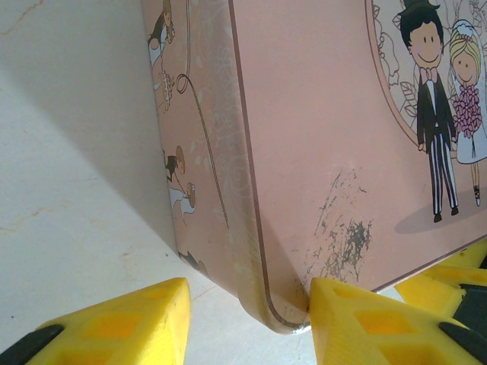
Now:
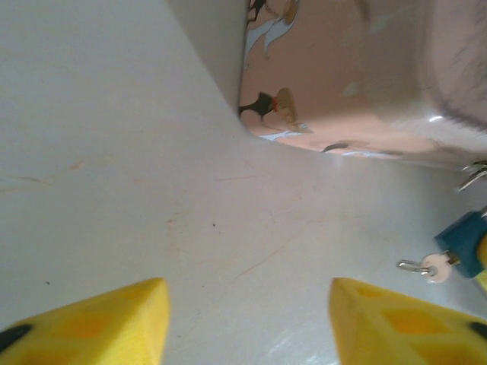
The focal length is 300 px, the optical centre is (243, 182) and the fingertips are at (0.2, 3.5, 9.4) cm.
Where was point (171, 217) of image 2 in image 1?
[126, 250]
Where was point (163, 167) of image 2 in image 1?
[115, 208]
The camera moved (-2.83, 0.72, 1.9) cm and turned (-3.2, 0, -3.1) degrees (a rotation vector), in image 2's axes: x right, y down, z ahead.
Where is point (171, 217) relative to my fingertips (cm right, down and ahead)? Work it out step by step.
Match in image 1: (126, 250)
Lens distortion: small
Corrected for the turn = (126, 250) rotated by (3.2, 0, 3.1) degrees = (124, 226)
Parallax in x = 124 − 171 = -47 px
Pixels from centre = 124 − 243 = -119 px
Depth = (focal length × move right − pixels from centre × move ahead) / parallax = (300 × (-2.83) − (-119) × 1.9) / (-47) = (-849 − (-226.1)) / (-47) = -622.9 / (-47) = 13.3 cm
Right of the camera = (x − centre x) × depth / focal length = (171 − 243) × 13.3 / 300 = -3.2 cm
Down from the camera = (y − centre y) × depth / focal length = (217 − 182) × 13.3 / 300 = 1.6 cm
Offset = (right, down, depth) − fingertips = (-3.2, 1.6, 13.3) − (0.2, 3.5, 9.4) = (-3.4, -1.9, 3.9) cm
Would the fingertips close on that exact spot? no
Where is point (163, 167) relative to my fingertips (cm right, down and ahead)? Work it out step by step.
Match in image 1: (115, 208)
Lens distortion: small
Corrected for the turn = (115, 208) rotated by (3.2, 0, 3.1) degrees = (115, 184)
Parallax in x = 115 − 163 = -48 px
Pixels from centre = 115 − 243 = -128 px
Depth = (focal length × move right − pixels from centre × move ahead) / parallax = (300 × (-2.83) − (-128) × 1.9) / (-48) = (-849 − (-243.2)) / (-48) = -605.8 / (-48) = 12.6 cm
Right of the camera = (x − centre x) × depth / focal length = (163 − 243) × 12.6 / 300 = -3.4 cm
Down from the camera = (y − centre y) × depth / focal length = (167 − 182) × 12.6 / 300 = -0.6 cm
Offset = (right, down, depth) − fingertips = (-3.4, -0.6, 12.6) − (0.2, 3.5, 9.4) = (-3.6, -4.1, 3.2) cm
Would the fingertips close on that exact spot? no
